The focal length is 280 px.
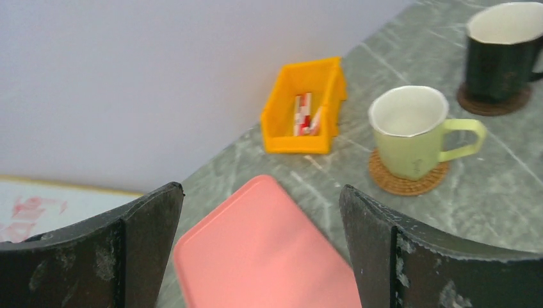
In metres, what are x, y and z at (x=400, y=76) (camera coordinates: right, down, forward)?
(0.243, -0.148, 0.515)

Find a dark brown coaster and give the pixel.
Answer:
(493, 108)

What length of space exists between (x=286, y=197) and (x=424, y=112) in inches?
9.33

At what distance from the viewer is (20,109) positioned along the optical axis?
16.25 inches

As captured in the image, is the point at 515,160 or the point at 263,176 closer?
the point at 515,160

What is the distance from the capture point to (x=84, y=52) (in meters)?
0.410

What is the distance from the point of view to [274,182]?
1.589 ft

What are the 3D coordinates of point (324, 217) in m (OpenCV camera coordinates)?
(0.081, 0.092, 0.413)

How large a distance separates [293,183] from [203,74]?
0.847ft

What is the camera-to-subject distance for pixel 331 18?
1.855ft

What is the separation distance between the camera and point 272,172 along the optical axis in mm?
509

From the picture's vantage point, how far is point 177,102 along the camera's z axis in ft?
1.686

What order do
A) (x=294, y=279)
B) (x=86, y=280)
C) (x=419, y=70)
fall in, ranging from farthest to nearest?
(x=419, y=70)
(x=294, y=279)
(x=86, y=280)

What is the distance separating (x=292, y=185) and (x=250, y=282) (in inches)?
6.52

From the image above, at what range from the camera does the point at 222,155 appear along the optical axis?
0.597 m

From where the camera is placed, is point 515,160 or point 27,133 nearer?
point 515,160

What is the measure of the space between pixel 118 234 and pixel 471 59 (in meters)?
0.444

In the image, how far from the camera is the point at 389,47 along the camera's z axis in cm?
57.7
